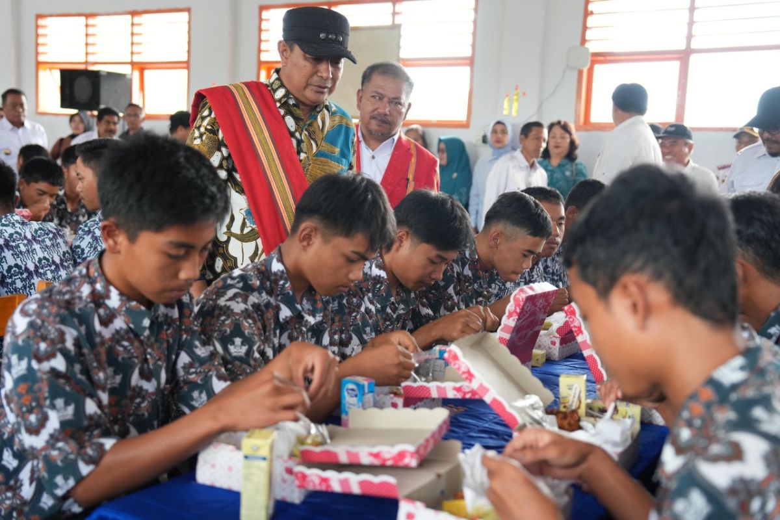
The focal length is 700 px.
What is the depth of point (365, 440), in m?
1.18
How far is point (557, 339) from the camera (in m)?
2.30
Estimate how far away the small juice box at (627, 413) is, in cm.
154.8
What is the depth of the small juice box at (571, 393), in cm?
158.6
